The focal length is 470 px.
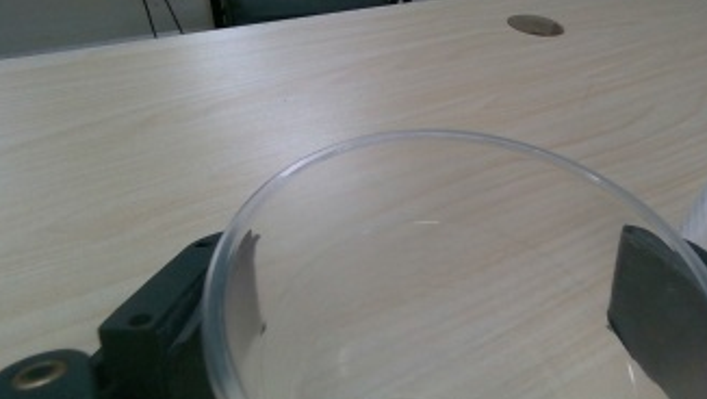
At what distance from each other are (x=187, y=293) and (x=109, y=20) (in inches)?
55.12

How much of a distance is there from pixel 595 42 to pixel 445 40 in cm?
12.7

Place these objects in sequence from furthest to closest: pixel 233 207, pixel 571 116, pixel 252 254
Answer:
1. pixel 571 116
2. pixel 233 207
3. pixel 252 254

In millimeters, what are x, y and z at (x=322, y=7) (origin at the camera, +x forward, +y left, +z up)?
(1062, 66, 420)

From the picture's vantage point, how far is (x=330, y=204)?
0.331ft

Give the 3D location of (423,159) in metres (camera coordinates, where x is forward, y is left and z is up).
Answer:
(0.104, -0.016, 0.009)

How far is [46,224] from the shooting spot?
203 millimetres

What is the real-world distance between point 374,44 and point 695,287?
0.313 metres

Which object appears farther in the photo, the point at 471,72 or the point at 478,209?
the point at 471,72

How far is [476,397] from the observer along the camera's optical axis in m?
0.132

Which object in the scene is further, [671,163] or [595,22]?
[595,22]

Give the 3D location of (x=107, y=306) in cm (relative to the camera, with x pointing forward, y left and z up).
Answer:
(17.1, 8.7, -3.8)

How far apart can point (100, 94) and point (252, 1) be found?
34.25 inches

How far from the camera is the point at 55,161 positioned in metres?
0.236

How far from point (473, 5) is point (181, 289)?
0.426m

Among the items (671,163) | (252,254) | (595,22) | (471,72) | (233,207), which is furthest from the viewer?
(595,22)

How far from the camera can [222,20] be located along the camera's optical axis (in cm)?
104.7

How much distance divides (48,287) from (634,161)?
279mm

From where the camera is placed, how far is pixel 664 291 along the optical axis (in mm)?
77

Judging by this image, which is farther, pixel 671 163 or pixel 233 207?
pixel 671 163

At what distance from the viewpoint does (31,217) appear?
20.5 cm

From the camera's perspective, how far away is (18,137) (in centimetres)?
25.0

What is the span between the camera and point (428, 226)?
11.7 cm
